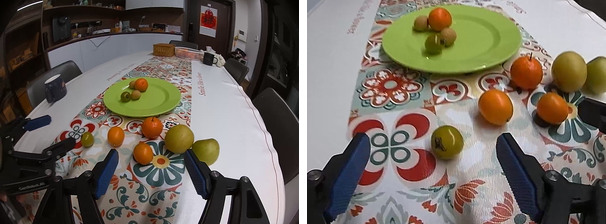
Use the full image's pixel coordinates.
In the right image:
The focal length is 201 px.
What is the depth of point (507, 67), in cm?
26.2
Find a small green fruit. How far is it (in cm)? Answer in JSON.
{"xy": [433, 44], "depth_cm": 27.2}
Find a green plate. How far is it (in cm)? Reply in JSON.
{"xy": [478, 57], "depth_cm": 26.6}
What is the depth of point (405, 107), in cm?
22.2
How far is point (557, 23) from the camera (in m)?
0.363
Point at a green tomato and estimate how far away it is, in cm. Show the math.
Location: (447, 142)
Opposite edges: (447, 125), (447, 160)
Size in the image = 160 - 125 = 35 px
Actual size ~ 3.0 cm
Depth = focal length * actual size / size in the image = 201 * 3.0 / 35 = 17.2 cm
